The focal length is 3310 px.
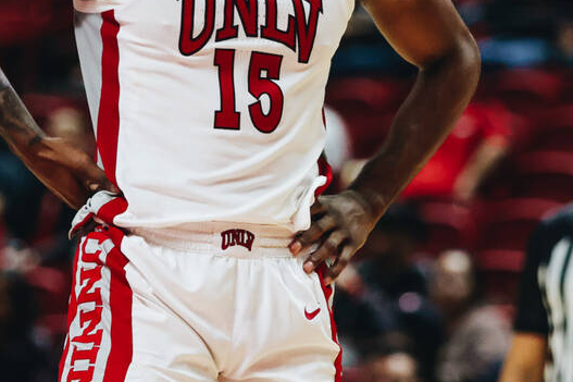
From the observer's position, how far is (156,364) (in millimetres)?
5639

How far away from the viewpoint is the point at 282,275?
5.95m

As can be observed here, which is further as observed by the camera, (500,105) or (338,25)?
(500,105)

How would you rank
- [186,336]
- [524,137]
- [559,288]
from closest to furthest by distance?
[186,336]
[559,288]
[524,137]

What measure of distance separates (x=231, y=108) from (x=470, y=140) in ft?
37.0

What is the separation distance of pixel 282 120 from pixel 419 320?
8.68m

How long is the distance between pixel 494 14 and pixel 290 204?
43.9ft

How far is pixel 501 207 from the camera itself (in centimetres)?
1610

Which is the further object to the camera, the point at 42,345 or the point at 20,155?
the point at 42,345

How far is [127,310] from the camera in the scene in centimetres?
578

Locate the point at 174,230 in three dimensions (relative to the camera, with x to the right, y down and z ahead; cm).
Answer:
(-20, 7, 584)

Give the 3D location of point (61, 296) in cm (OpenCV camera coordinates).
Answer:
(-109, 51, 1610)

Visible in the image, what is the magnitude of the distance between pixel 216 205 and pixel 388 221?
9.60 m

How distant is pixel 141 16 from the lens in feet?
19.4

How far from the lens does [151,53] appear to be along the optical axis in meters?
5.94

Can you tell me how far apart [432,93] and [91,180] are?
99 cm

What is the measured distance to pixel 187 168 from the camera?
19.2ft

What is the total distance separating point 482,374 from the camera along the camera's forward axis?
13.8 m

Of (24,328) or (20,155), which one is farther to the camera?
(24,328)

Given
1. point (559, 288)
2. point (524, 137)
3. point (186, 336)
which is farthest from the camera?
point (524, 137)

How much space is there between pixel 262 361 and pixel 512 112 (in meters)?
12.0

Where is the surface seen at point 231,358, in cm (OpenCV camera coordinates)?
(-10, 29, 579)

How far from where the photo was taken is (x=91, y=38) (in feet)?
20.1
